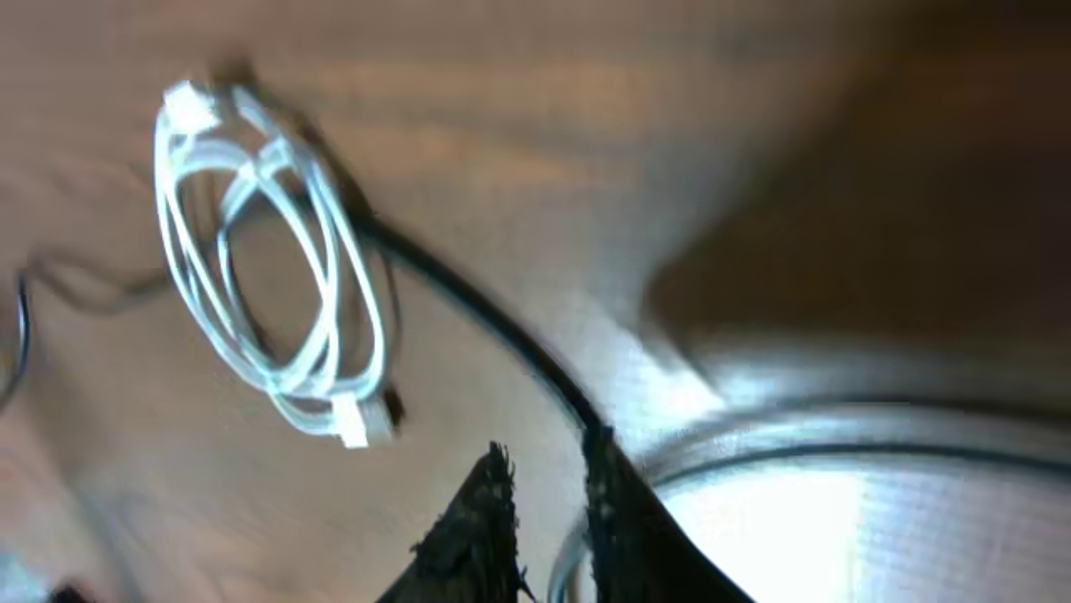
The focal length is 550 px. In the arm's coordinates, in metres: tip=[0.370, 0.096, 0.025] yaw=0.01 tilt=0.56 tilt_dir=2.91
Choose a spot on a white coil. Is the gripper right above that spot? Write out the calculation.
White coil: pixel (194, 148)
Going straight down, the gripper lands at: (616, 408)
Gap right in the picture ~ -0.153 m
Gap up in the picture ~ 0.057 m
Picture right, in the arm's axes = (cos(yaw), sin(yaw)) = (cos(0.01), sin(0.01)) = (1.000, 0.010)
Picture up, in the arm's axes = (-sin(yaw), cos(yaw)) = (-0.010, 1.000)
Move = gap right * picture right + gap up * picture up = -0.153 * (1.000, 0.010) + 0.057 * (-0.010, 1.000) = (-0.154, 0.055) m
Goal = tip + move = (0.370, 0.096) + (-0.154, 0.055) = (0.216, 0.151) m
Distance to move = sqrt((-0.154)**2 + 0.055**2) = 0.164 m
Lined up (within 0.02 m)? 0.164 >= 0.02, so no
